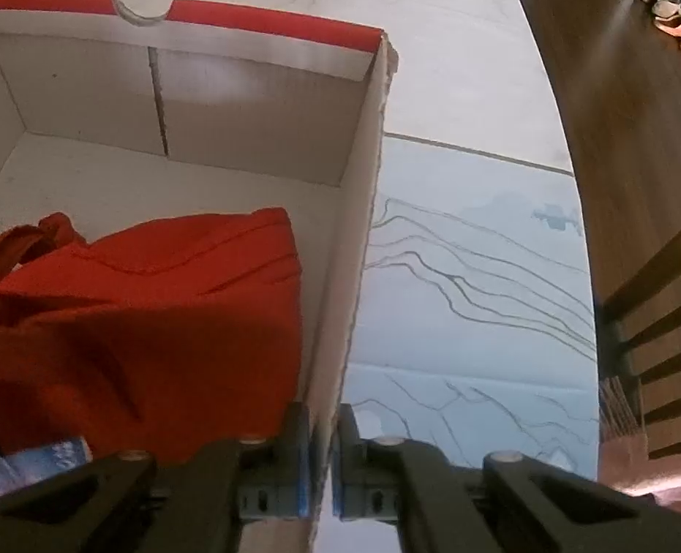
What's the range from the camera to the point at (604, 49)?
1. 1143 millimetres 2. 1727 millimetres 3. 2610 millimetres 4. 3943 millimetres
2
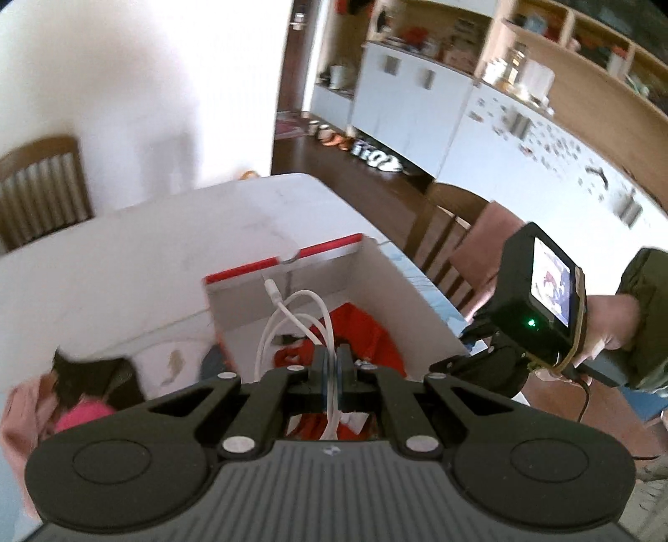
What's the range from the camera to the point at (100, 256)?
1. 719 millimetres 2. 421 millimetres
2
